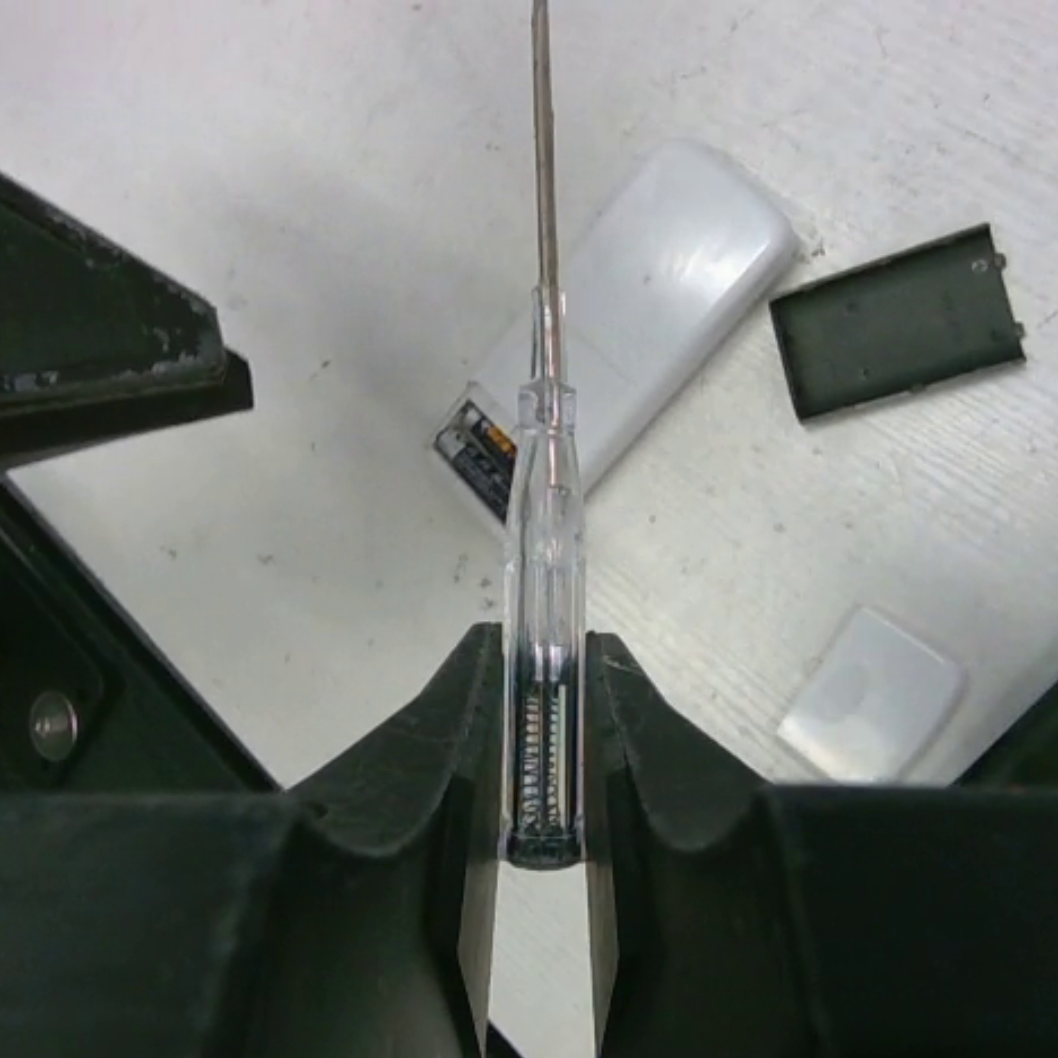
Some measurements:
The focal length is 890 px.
the small black cover located at x=905, y=322 measured width (meters): 0.04
